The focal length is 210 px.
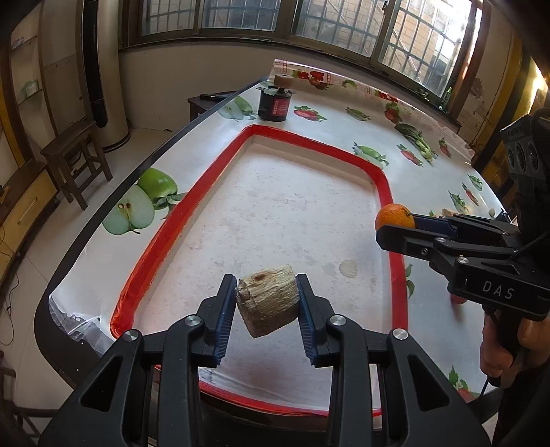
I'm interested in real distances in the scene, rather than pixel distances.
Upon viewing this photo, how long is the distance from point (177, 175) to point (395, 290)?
0.842 feet

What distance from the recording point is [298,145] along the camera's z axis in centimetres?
28.9

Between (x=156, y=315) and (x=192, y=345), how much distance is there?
9.1 centimetres

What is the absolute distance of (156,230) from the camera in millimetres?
183

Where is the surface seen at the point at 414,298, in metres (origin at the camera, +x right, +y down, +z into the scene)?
(0.165, 0.080, 0.180)

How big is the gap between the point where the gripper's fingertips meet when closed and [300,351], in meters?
0.066

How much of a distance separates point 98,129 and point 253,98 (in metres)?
1.712

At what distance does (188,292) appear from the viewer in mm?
154

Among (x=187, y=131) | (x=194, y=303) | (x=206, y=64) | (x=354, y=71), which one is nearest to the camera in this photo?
(x=194, y=303)

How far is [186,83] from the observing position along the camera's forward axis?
4.226 feet

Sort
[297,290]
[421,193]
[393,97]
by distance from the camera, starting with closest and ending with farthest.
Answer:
[297,290] → [421,193] → [393,97]

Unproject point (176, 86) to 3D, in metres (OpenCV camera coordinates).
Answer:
(-0.702, -1.109, 1.316)

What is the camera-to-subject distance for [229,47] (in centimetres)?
104.0

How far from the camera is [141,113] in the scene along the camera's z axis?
1.548 m

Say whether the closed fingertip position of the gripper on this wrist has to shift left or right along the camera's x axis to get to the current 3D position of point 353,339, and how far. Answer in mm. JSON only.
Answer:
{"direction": "right", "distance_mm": 33}

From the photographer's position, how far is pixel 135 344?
60 mm

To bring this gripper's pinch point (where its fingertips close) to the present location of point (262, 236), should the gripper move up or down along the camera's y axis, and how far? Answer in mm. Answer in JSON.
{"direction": "up", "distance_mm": 24}

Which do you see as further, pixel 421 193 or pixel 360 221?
pixel 421 193

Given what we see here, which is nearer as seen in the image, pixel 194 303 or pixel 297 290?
pixel 297 290

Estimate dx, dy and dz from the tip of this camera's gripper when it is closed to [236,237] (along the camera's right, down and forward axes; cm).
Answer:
(-2.5, -2.4, 6.2)

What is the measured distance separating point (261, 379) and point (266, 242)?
118 millimetres

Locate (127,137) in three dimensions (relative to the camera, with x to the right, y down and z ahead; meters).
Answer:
(-1.252, -0.802, 1.516)

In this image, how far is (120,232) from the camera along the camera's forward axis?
16.4 centimetres

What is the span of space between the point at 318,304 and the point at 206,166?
216 millimetres

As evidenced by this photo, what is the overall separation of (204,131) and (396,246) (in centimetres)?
27.8

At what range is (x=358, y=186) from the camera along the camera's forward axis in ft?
0.901
